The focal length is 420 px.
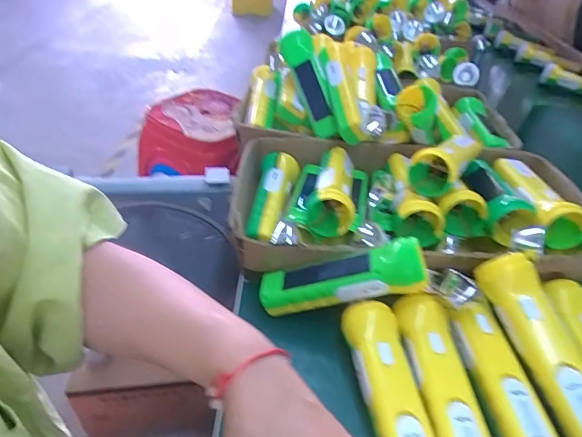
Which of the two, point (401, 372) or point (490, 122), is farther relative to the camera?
point (490, 122)

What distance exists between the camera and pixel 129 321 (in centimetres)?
28.0

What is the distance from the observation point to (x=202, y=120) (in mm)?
1225

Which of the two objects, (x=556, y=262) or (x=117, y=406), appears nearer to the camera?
(x=556, y=262)

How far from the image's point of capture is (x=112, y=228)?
1.136 ft

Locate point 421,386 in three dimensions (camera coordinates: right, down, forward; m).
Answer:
(0.109, 0.140, 0.349)

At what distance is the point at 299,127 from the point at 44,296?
0.45 meters

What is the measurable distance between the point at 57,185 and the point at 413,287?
0.30m

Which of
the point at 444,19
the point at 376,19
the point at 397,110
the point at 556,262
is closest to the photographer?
the point at 556,262

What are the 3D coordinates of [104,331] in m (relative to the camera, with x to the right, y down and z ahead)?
(-0.128, 0.077, 0.285)

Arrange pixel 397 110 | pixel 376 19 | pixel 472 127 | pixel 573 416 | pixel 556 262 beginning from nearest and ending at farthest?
1. pixel 573 416
2. pixel 556 262
3. pixel 397 110
4. pixel 472 127
5. pixel 376 19

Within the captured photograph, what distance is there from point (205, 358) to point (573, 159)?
4.109 feet

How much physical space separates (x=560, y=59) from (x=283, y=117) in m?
0.94

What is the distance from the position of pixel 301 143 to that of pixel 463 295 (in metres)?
0.30

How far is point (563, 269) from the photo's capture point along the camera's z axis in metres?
0.44

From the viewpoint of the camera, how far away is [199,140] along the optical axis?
114.1 cm

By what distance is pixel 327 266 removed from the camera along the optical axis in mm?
429

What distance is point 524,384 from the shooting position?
1.167 feet

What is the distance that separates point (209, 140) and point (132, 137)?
1321 mm

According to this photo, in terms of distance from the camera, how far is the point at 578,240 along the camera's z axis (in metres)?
0.47

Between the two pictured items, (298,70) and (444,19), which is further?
(444,19)

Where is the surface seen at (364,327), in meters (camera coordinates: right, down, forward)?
(0.066, 0.098, 0.377)

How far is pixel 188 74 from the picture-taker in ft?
8.98
